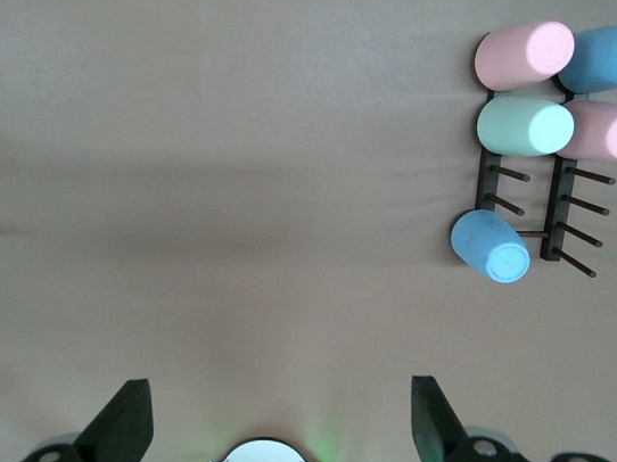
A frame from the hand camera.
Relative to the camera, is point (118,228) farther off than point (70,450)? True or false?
True
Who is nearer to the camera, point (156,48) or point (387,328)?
Point (156,48)
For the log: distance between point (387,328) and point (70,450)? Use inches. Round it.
24 in
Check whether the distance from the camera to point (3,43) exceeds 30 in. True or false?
False
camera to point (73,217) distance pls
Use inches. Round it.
25 in
